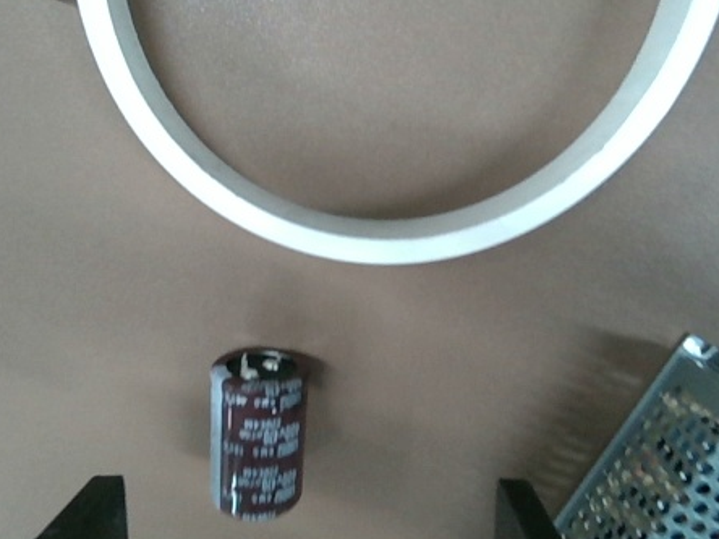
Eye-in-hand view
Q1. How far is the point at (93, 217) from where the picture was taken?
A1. 19.6 cm

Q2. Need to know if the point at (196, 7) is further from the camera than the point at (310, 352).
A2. no

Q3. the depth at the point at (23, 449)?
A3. 22.0 cm

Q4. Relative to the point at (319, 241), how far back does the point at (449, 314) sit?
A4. 2.9 cm

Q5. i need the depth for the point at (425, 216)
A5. 19.2 cm

